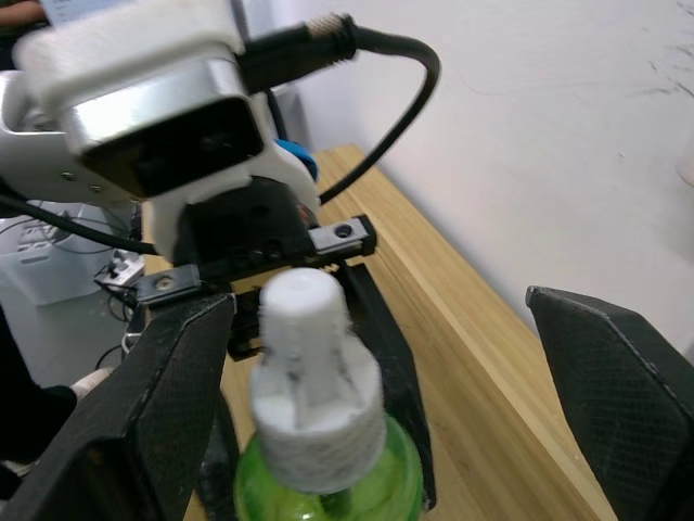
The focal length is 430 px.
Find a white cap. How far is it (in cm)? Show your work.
Position in the image: (317, 395)
Opposite edges: (304, 268), (325, 492)
Size in the image = √((325 − 304)² + (492 − 268)²) = 225 px
Actual size ≈ 4.3 cm
Depth = focal length × actual size ÷ size in the image = 430 × 4.3 ÷ 225 = 8.2 cm
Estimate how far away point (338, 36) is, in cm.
10.1
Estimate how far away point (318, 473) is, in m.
0.080
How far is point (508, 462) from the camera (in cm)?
26.0
